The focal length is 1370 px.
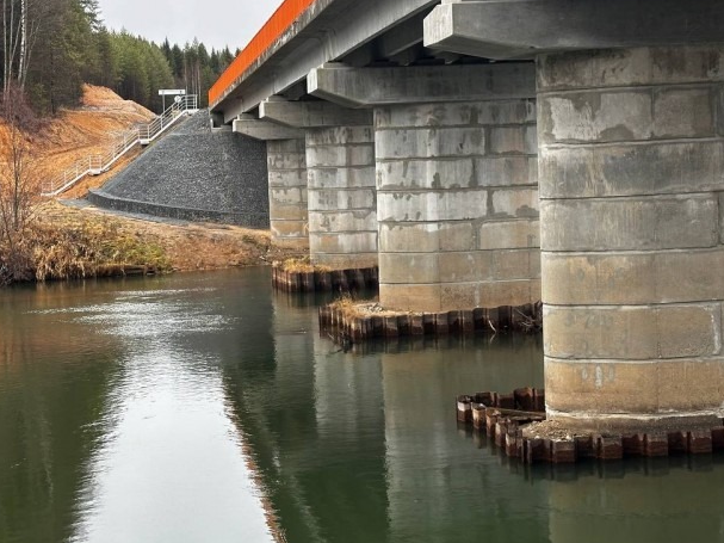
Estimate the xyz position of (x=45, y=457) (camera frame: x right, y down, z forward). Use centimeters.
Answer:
(-436, 256, 1886)

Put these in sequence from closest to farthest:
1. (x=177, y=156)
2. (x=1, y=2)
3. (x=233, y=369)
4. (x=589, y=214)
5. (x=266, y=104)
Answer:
(x=589, y=214)
(x=233, y=369)
(x=266, y=104)
(x=177, y=156)
(x=1, y=2)

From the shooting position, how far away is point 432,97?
28135 millimetres

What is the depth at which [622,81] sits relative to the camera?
1642 cm

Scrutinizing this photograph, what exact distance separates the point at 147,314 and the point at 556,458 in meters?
20.3

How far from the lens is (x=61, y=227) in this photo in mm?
49136

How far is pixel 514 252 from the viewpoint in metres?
28.7

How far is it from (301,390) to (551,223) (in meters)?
8.07

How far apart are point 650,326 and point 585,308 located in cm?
81

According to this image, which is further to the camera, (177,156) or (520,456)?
(177,156)

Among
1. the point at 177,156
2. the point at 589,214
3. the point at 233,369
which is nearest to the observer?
the point at 589,214

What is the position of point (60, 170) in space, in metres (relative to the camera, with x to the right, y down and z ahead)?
(-16.33, -5.48, 73.75)

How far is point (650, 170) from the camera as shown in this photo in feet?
53.6

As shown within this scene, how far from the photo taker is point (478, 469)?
55.7 ft

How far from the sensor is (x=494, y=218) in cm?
2863

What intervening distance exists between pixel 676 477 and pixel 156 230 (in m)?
38.5

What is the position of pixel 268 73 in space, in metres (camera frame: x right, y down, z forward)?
(-2.96, -6.30, 43.40)

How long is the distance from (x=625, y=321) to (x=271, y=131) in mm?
37596

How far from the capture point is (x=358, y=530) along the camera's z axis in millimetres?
14843

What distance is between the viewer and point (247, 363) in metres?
26.9

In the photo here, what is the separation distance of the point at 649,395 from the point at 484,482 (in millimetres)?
2227

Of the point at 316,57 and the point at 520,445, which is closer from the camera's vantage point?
the point at 520,445

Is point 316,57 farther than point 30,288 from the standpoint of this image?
No
